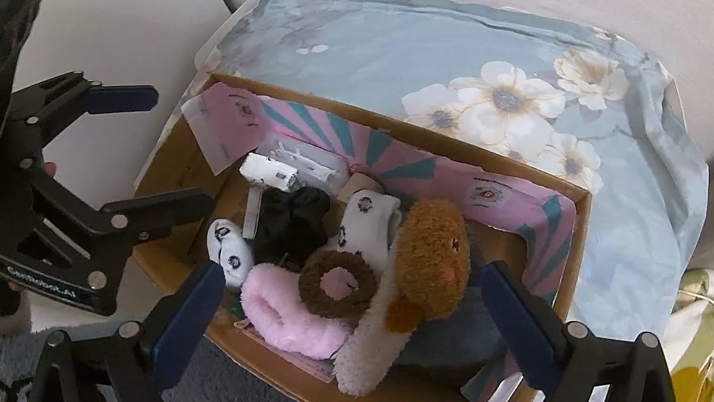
Question: Swiping on a touchscreen showing this image from the brown plush toy at (431, 262) straight over to the pink plush at (274, 307), would the swipe go left or right?
Answer: Left.

Question: In image coordinates where x increases rightward, what sign, positive or negative, does the horizontal displacement from the brown plush toy at (431, 262) to the pink plush at (274, 307) have?
Answer: Negative.

